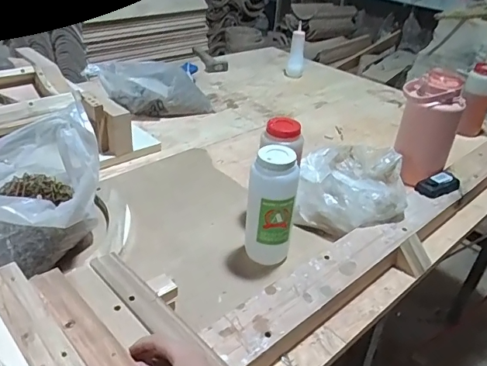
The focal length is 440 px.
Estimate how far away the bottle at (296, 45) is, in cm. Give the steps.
Endpoints: (301, 20), (289, 77)
Actual size: about 22.4 cm
Apparent size = sqrt((301 - 289)^2 + (77 - 20)^2) = 58 px
Distance = focal length * actual size / apparent size = 440 * 22.4 / 58 = 169.9 cm
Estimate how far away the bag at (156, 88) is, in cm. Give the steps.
Endpoints: (84, 72), (213, 111)
Actual size: about 41.1 cm
Apparent size = sqrt((213 - 84)^2 + (111 - 72)^2) = 135 px
Distance = focal length * actual size / apparent size = 440 * 41.1 / 135 = 134.0 cm
